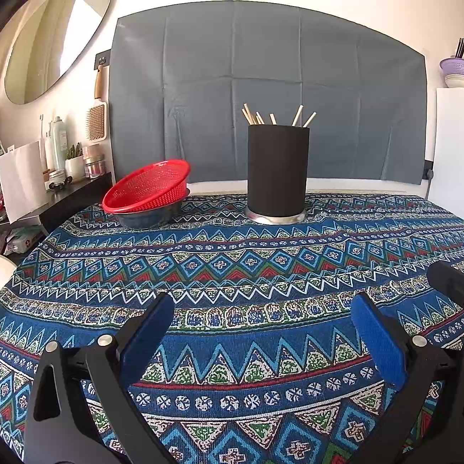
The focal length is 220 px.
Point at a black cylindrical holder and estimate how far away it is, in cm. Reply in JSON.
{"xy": [276, 149], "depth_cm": 32.6}
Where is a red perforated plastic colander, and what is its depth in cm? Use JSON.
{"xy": [159, 184], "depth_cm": 43.0}
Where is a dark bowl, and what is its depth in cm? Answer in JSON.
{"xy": [157, 216], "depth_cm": 33.3}
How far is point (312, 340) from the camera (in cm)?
16.2
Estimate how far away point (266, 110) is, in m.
0.559
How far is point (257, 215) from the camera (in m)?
0.384
